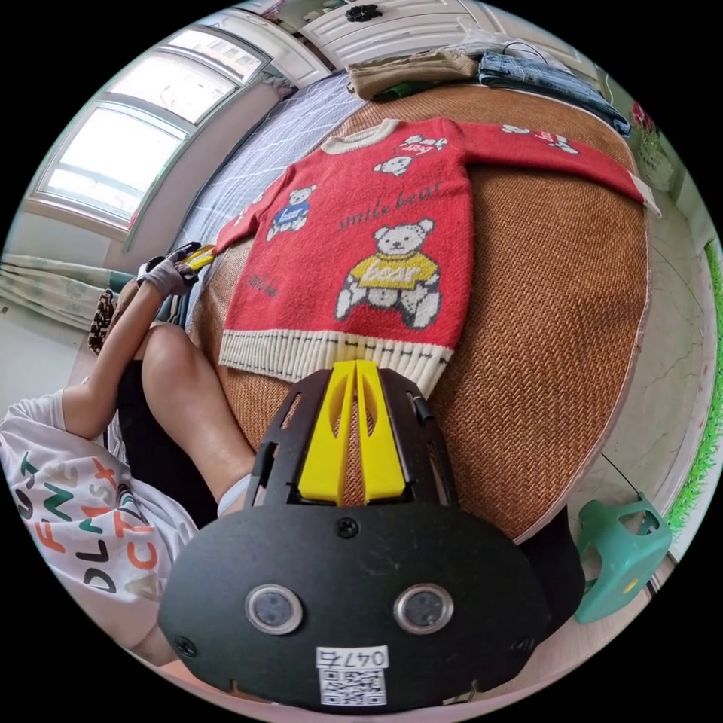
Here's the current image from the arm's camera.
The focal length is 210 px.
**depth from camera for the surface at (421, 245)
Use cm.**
15.6 cm

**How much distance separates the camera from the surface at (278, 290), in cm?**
23.2 cm

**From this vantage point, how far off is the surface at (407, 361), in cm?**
14.5 cm

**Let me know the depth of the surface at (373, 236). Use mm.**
182 mm

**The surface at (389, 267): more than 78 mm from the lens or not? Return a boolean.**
true

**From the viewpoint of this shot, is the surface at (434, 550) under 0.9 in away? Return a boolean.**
false

